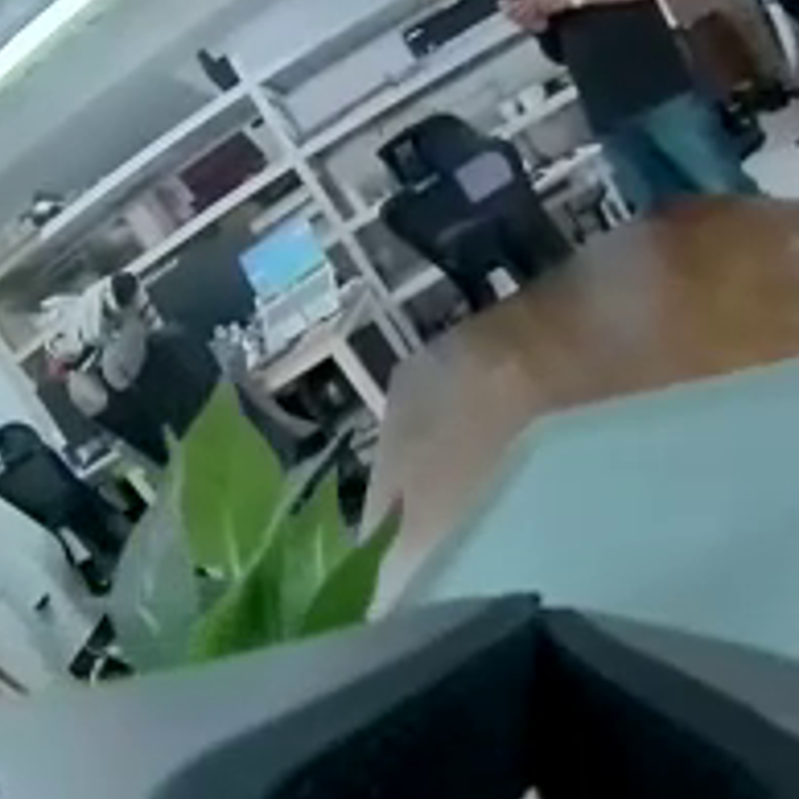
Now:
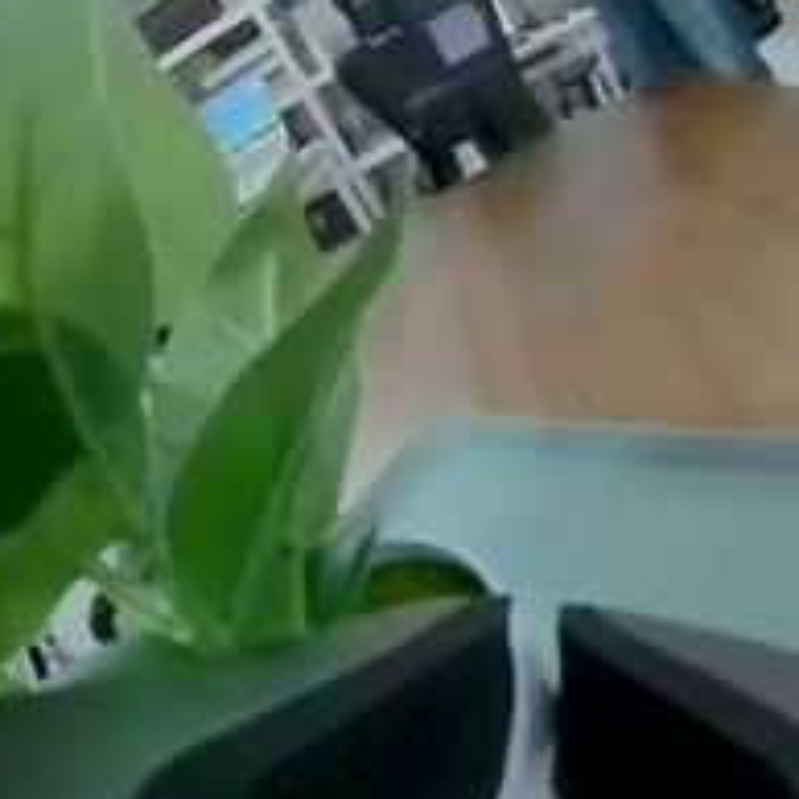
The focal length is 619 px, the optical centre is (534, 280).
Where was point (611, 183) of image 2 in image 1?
[625, 296]
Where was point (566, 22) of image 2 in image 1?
[575, 158]
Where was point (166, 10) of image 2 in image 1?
[209, 164]
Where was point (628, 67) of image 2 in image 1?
[632, 194]
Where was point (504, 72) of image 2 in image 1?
[527, 204]
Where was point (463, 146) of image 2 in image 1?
[496, 272]
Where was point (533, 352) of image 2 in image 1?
[593, 381]
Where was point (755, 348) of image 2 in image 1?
[728, 351]
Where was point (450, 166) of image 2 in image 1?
[485, 291]
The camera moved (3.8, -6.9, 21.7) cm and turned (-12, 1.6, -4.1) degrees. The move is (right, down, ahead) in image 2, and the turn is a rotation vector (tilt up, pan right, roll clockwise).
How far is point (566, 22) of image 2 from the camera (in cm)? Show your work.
Match in image 1: (575, 158)
Lens distortion: too large to triangulate
Estimated depth ≈ 227.9 cm
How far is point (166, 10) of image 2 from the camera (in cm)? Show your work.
Match in image 1: (209, 164)
Lens distortion: too large to triangulate
Estimated depth ≈ 288.0 cm
